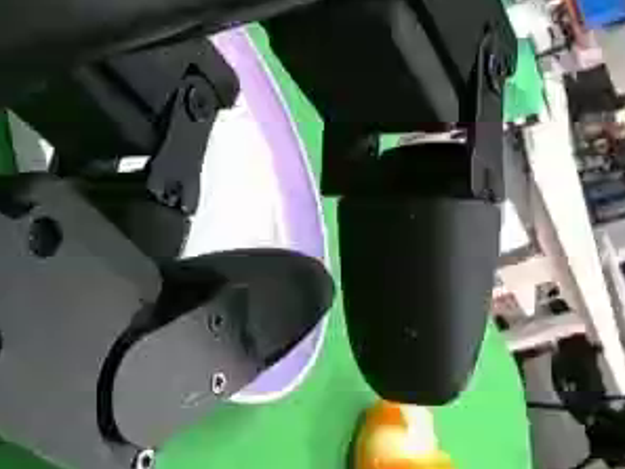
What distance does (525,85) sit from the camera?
113.6 centimetres

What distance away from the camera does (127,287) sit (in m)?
0.103

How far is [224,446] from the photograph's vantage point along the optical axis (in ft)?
1.061

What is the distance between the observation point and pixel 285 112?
16.55 inches

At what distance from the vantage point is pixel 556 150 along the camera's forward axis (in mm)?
1603

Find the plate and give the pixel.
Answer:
(306, 202)

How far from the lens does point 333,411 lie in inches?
16.63

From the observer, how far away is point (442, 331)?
0.441 ft

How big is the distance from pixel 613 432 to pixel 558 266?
7.510ft

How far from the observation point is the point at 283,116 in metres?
0.420

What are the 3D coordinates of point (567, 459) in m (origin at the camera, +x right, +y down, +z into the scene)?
(1.203, 1.067, 3.865)

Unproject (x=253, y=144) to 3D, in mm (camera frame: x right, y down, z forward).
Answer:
(-28, -45, 414)
